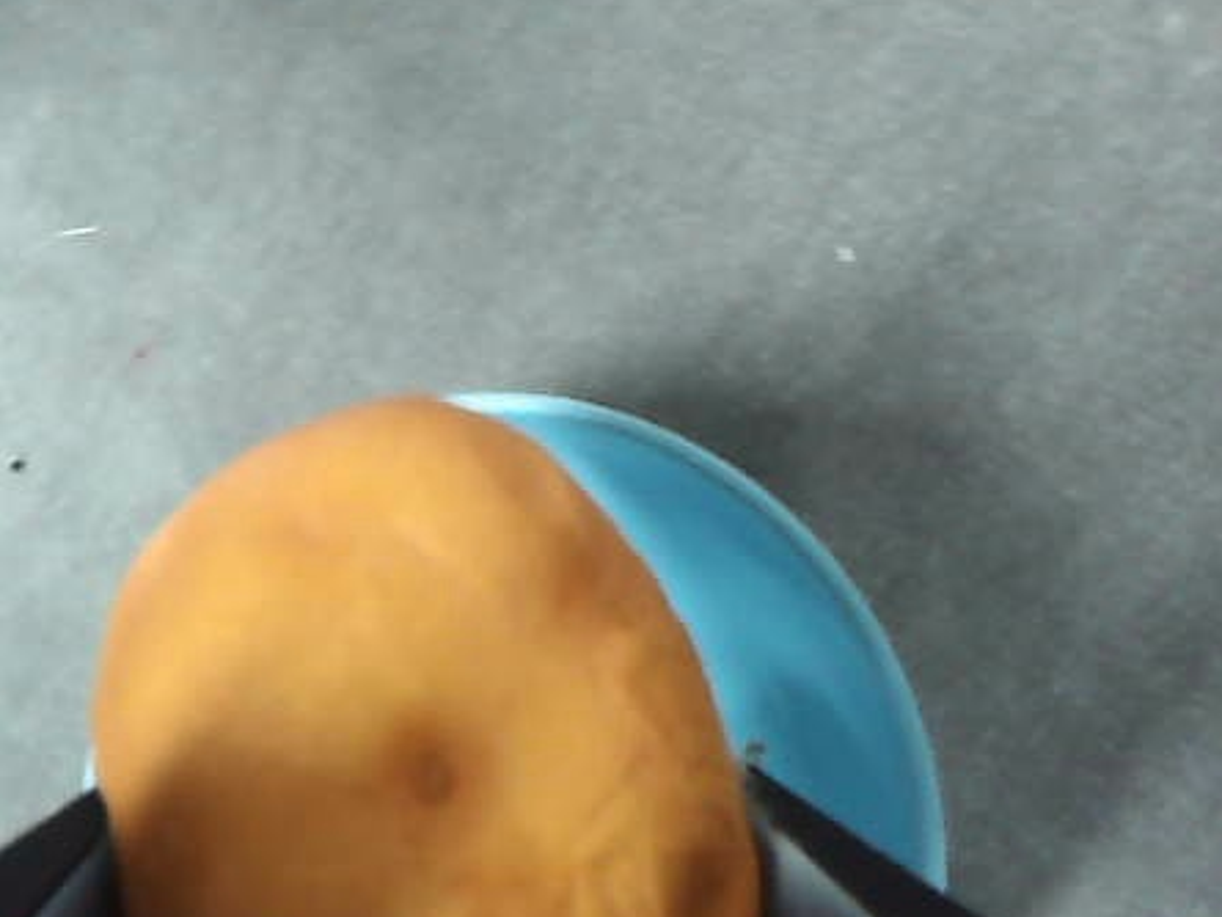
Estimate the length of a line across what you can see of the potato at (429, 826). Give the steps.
Real size ≈ 5.3 cm
Opposite edges: (121, 866), (741, 787)
Size in pixels = √((741 − 121)² + (866 − 787)²) = 625 px
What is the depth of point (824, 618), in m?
0.182
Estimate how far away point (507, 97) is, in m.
0.226
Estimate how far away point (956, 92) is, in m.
0.202
